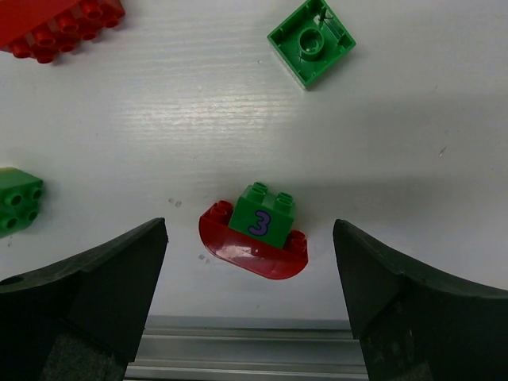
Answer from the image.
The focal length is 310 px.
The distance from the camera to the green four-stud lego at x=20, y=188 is 19.4 centimetres.
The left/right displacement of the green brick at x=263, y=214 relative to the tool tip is 0.7 centimetres right.
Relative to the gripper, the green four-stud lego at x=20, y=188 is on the left.
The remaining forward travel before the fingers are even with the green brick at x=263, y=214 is 1.4 centimetres.
